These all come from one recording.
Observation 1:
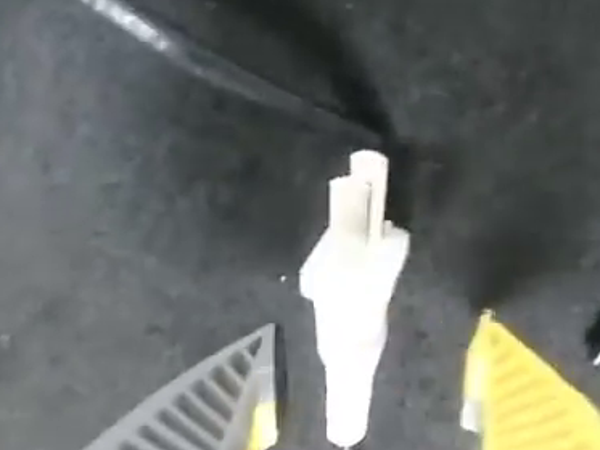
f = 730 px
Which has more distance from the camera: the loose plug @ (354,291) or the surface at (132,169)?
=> I'd go with the surface at (132,169).
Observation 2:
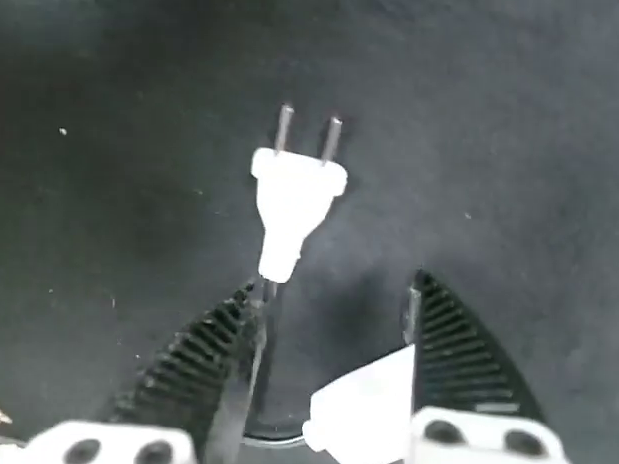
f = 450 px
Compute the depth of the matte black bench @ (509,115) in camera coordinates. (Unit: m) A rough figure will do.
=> The camera is 0.12 m from the matte black bench @ (509,115).
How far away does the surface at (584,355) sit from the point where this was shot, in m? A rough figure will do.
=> I'd estimate 0.16 m.
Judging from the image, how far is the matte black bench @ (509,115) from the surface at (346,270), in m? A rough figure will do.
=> About 0.07 m apart.
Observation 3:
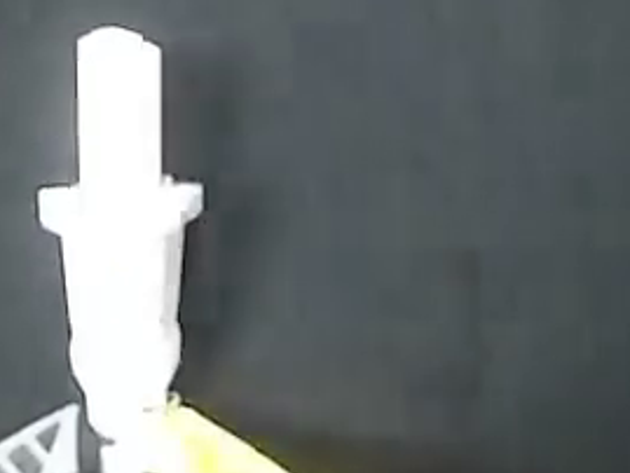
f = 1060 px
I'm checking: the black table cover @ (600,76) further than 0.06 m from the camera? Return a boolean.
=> true
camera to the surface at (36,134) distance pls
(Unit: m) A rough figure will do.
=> It's 0.12 m away.
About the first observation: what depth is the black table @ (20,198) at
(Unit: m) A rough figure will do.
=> Looks like 0.15 m.
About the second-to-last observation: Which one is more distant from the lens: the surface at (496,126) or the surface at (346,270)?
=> That's the surface at (346,270).
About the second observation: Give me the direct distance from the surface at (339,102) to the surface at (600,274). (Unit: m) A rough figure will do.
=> Straight line: 0.10 m.
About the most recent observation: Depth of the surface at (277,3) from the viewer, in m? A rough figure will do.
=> Its depth is about 0.12 m.
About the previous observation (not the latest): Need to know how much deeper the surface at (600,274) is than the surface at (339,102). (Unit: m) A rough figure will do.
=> 0.02 m, approximately.
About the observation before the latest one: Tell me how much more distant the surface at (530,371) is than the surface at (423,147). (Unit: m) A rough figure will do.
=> Something like 0.04 m.
